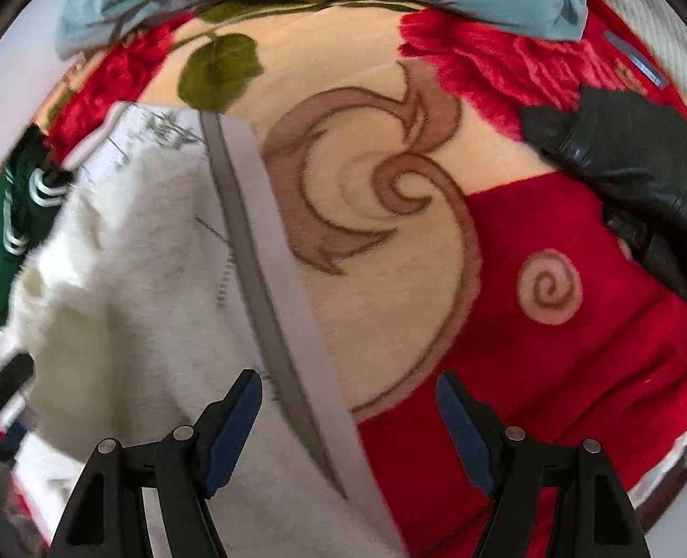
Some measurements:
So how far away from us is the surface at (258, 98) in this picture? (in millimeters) 176
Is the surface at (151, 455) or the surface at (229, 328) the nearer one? surface at (151, 455)
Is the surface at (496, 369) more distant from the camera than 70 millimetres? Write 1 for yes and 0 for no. 1
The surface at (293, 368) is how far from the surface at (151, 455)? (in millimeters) 85
